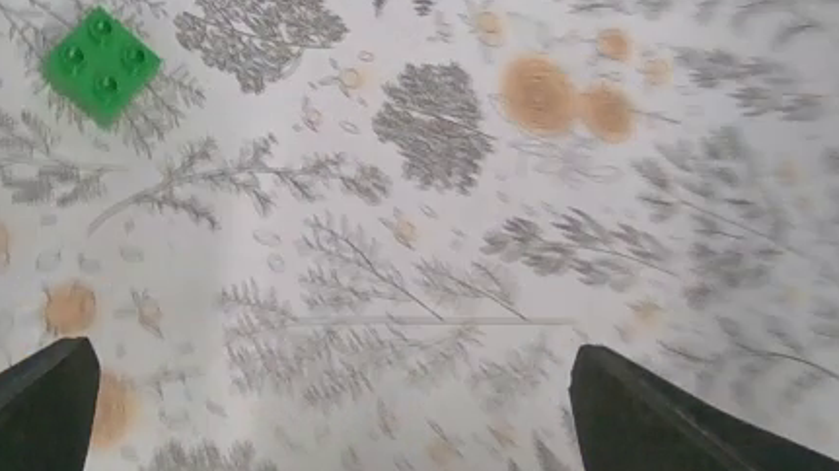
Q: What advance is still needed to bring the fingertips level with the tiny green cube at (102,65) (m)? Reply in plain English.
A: The approach-axis offset between the TCP and the tiny green cube at (102,65) is 0.177 metres.
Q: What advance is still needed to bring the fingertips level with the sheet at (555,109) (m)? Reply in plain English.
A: The approach-axis offset between the TCP and the sheet at (555,109) is 0.237 metres.
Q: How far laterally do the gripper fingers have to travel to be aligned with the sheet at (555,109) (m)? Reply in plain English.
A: The side-to-side move that centers the gripper on the sheet at (555,109) is 0.103 metres to the right.
